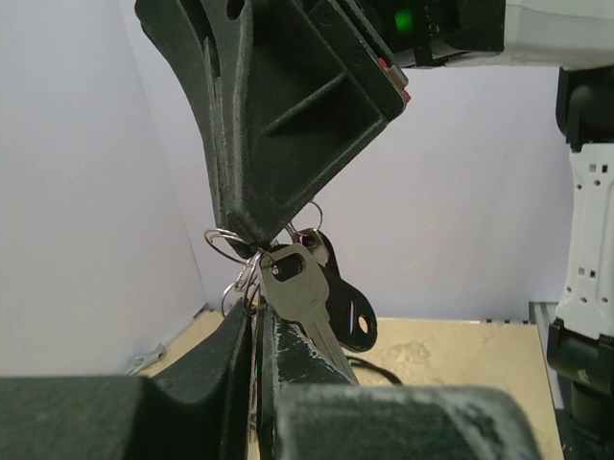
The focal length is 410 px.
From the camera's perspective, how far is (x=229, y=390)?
7.1cm

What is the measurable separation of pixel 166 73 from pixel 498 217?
0.722 m

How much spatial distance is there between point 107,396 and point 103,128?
2.921 feet

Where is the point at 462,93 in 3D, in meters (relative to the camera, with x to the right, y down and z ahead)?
(0.252, -0.222, 0.683)

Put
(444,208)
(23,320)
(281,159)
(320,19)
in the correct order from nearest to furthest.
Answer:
(281,159) < (320,19) < (23,320) < (444,208)

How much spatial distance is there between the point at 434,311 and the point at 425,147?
1.095 feet

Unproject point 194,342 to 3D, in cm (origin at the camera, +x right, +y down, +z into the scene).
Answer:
(-24.6, 24.5, 88.2)

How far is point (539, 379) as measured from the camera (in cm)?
60.0

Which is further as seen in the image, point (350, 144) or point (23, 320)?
point (23, 320)

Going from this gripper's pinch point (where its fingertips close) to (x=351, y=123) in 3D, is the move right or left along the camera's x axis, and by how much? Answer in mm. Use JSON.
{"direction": "right", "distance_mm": 32}

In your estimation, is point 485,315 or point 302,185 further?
point 485,315

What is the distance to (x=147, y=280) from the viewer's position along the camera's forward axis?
0.886 m

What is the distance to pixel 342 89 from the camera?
148 mm

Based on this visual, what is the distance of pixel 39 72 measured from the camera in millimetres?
686

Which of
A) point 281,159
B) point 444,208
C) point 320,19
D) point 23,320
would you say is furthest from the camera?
point 444,208

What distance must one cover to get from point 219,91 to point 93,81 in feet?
2.660

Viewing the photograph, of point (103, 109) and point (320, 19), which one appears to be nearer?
point (320, 19)

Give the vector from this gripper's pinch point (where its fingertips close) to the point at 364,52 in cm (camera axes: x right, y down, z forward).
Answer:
(3.6, -8.9, 0.0)

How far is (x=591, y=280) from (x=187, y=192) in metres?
0.806

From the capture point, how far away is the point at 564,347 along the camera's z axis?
1.500 feet

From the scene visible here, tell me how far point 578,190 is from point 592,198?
1.6 cm

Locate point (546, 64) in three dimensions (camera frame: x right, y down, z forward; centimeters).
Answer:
(17.4, -12.0, 30.7)

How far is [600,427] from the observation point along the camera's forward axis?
45.7 centimetres

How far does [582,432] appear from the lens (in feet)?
1.561

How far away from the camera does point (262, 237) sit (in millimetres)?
100

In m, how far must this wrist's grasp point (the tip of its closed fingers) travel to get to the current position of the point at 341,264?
0.745

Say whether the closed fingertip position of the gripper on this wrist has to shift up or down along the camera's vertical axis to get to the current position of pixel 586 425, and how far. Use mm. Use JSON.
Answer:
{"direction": "down", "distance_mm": 192}
